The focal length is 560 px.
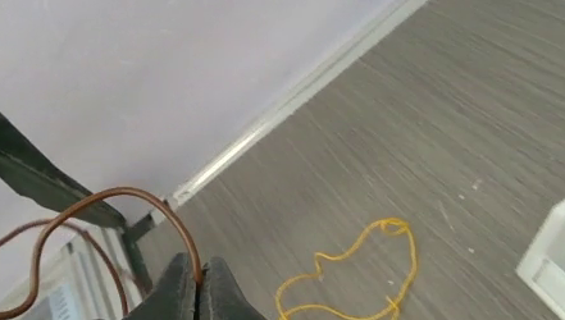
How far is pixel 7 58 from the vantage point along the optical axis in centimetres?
59.6

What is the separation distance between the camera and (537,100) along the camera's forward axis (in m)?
0.556

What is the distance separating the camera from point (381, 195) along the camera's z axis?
572 mm

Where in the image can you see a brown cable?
[37,256]

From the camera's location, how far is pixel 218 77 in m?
0.742

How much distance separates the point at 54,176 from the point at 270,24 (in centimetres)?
53.4

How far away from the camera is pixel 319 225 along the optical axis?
585 millimetres

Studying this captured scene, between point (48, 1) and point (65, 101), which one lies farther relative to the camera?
point (65, 101)

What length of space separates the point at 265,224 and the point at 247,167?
9.6cm

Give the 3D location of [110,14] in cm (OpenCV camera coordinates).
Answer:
(-19.8, -16.8, 62.9)

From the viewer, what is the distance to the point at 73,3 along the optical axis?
602 mm

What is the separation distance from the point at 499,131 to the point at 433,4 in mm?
216

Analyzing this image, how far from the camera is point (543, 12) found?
615 millimetres

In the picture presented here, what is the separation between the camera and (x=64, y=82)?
0.644 m

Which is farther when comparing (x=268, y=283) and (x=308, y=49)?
(x=308, y=49)

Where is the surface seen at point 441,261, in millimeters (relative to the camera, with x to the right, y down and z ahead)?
(137, 90, 502)

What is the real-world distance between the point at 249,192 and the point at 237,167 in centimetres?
5.0

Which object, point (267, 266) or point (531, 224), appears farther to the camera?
point (267, 266)
